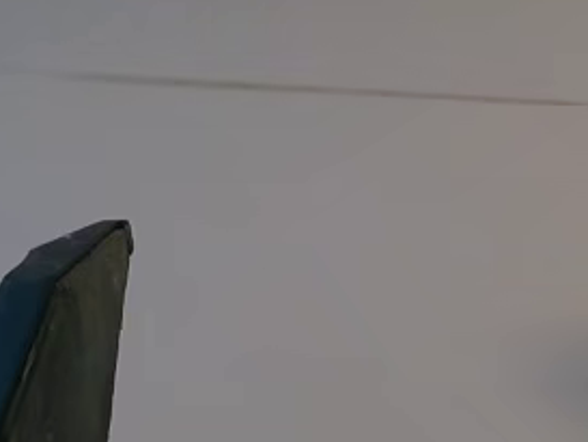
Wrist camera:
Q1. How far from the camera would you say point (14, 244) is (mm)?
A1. 331 mm

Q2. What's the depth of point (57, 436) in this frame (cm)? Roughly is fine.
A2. 9 cm

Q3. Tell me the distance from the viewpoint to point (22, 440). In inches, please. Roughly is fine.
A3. 3 in

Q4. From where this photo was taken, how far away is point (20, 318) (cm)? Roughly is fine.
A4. 9 cm

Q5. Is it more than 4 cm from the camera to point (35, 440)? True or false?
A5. True

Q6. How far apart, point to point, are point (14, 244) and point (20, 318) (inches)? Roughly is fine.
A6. 10 in

